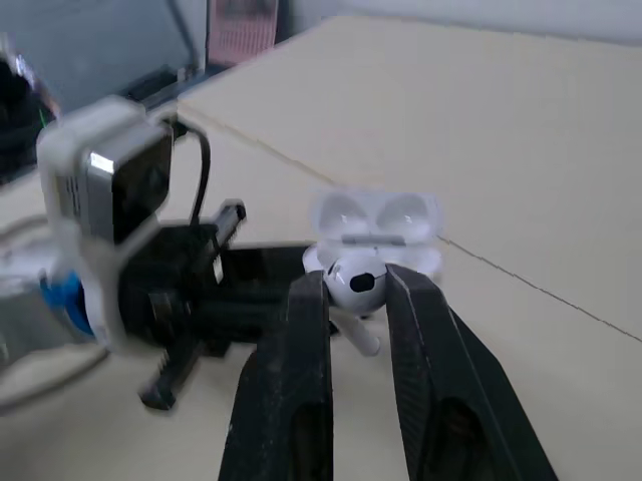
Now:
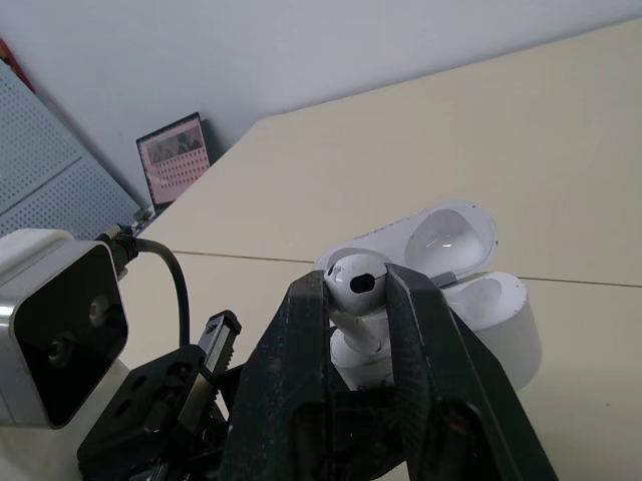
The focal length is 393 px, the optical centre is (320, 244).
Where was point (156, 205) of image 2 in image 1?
[208, 62]
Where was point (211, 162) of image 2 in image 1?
[275, 39]
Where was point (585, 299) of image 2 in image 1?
[545, 311]
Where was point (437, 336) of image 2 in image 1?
on the gripper
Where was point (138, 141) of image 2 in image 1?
out of view
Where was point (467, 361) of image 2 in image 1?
on the gripper
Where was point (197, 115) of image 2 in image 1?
out of view
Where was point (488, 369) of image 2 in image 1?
on the gripper
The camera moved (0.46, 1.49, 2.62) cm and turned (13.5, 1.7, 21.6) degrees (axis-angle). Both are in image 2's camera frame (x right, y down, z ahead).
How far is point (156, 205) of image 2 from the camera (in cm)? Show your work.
Same point in image 1: (208, 62)
Lens distortion: small
Without the rotation = (208, 62) rotated by (-13.5, -1.7, -21.6) degrees = (163, 214)
Parallax in y = 214 - 205 = 9 px, too small to triangulate
Depth by eye ≈ 100.8 cm
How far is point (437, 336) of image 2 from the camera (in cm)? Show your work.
Same point in image 1: it moves with the camera, so can't triangulate
Depth by eye ≈ 6.8 cm
